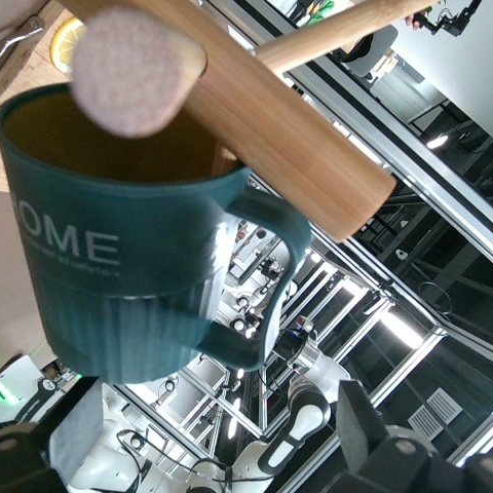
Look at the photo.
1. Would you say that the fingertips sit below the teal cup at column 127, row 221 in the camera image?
yes
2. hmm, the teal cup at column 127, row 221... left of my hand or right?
left
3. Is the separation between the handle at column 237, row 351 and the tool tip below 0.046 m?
yes
